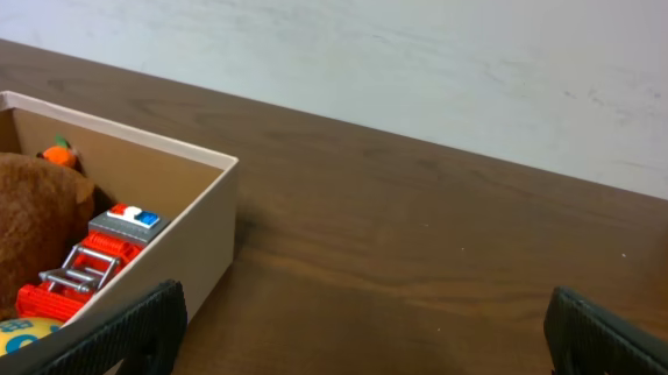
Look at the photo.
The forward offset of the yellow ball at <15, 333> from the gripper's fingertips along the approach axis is 60 mm.
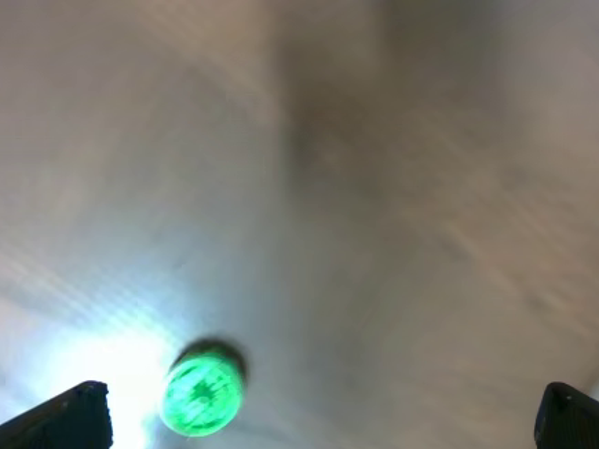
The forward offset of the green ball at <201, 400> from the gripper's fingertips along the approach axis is 149 mm.
